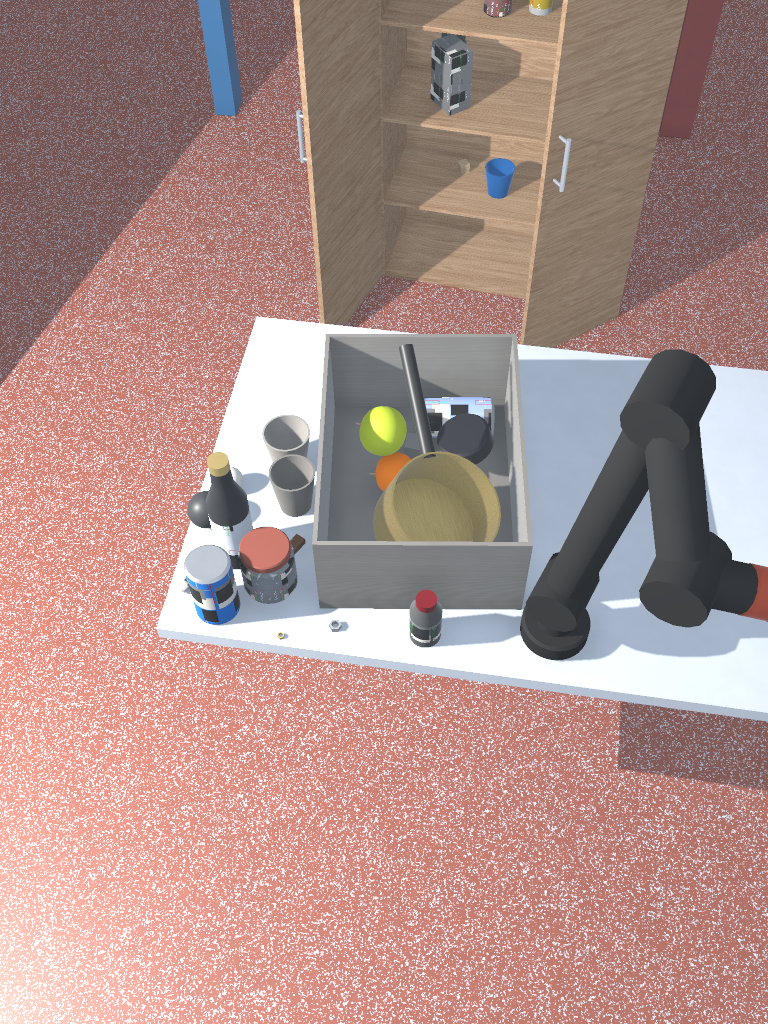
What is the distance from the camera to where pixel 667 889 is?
2.164 metres

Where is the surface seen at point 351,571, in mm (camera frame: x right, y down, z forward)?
(-46, 84, 1538)

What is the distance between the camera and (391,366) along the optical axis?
1.766 meters

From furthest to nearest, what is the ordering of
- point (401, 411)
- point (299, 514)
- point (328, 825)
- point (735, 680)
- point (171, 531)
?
point (171, 531), point (328, 825), point (401, 411), point (299, 514), point (735, 680)

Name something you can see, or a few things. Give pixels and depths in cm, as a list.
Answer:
- jar [267, 565]: 155.2 cm
- pot [435, 487]: 168.9 cm

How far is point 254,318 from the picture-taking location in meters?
3.108

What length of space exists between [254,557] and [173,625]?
169mm

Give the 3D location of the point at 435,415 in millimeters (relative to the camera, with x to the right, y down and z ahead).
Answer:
(83, -155, 1752)

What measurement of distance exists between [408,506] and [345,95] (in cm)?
132.2

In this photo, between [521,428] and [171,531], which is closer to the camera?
[521,428]

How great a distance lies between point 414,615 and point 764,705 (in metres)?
0.505

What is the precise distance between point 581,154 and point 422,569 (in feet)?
4.546

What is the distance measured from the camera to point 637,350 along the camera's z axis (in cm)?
301.7

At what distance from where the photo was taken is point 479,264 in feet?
10.542

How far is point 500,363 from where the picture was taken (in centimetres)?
175.7

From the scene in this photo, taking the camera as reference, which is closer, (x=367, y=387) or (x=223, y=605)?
(x=223, y=605)

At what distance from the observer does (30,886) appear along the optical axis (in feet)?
7.160

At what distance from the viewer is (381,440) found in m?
1.664
